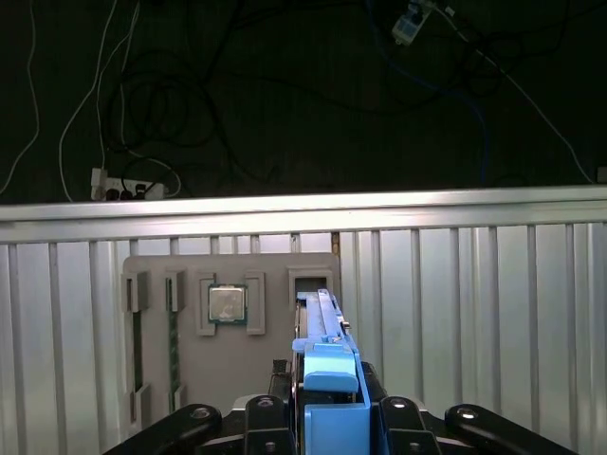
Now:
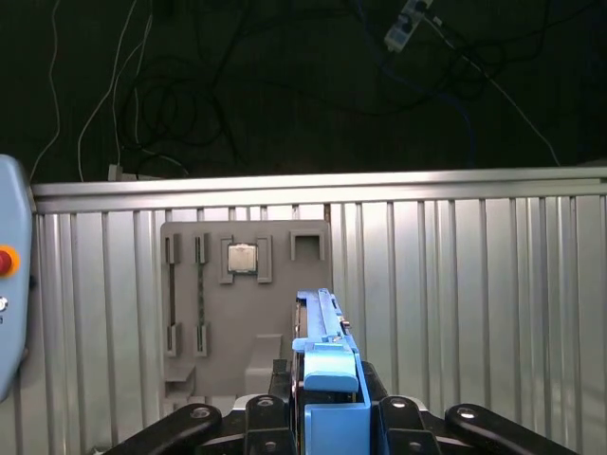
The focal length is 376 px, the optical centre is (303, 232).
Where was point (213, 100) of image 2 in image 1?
[206, 97]
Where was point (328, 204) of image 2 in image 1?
[337, 232]
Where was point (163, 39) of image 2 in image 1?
[151, 31]
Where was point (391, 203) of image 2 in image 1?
[416, 230]
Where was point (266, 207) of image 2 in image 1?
[257, 236]
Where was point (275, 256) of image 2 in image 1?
[269, 300]
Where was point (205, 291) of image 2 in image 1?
[180, 345]
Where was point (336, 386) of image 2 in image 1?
moved
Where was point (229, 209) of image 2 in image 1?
[212, 238]
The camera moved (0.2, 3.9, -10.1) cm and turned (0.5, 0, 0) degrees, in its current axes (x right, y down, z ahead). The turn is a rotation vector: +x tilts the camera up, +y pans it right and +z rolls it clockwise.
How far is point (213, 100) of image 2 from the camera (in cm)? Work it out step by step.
Same point in image 1: (206, 97)
Lens distortion: small
Without the rotation = (206, 97) rotated by (-0.5, 0, 0) degrees = (206, 101)
Disparity in x = 206 - 213 = -7 px, too small to triangulate
Depth ~ 130.9 cm
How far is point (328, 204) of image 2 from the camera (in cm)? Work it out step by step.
Same point in image 1: (337, 232)
Lens distortion: small
Without the rotation = (337, 232) rotated by (-0.5, 0, 0) degrees = (337, 235)
Disparity in y = 235 - 204 = 31 px
Pixels from centre = 235 - 232 = 3 px
Depth = (focal length * move down - pixels from centre * move ahead) / disparity = (376 * 3.9 - 3 * (-10.1)) / 31 = (1466.4 - (-30.3)) / 31 = 1496.7 / 31 = 48.3 cm
